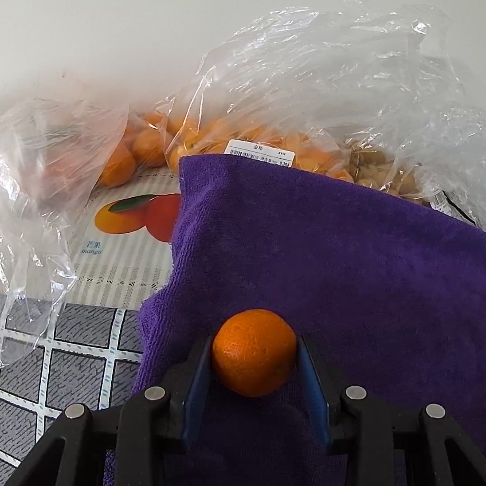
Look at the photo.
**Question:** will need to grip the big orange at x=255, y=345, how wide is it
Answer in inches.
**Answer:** 1.4 inches.

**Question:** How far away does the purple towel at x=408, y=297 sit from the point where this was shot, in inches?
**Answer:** 6.8 inches.

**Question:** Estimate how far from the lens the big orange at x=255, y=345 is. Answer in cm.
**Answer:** 10.2 centimetres.

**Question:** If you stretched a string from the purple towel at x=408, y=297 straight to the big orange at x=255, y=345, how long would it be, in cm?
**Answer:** 13.0 centimetres.

